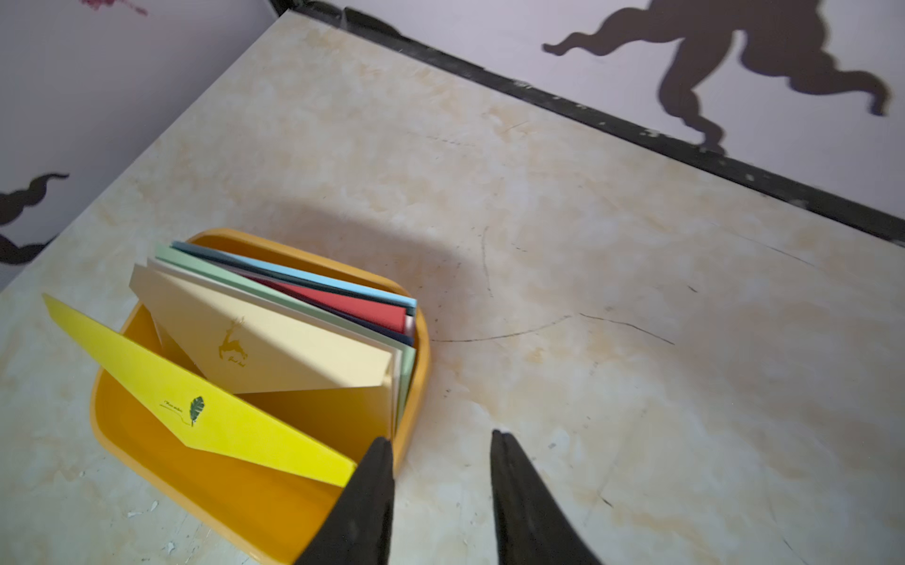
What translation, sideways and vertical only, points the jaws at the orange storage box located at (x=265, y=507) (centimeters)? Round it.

left: 12 cm, then down: 13 cm

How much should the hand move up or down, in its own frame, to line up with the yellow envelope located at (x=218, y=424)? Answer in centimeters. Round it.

down: 6 cm

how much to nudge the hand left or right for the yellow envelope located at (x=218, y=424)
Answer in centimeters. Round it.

left: 12 cm

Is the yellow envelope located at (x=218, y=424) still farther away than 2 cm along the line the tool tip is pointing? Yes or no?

yes

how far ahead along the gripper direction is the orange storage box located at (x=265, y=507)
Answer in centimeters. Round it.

6 cm

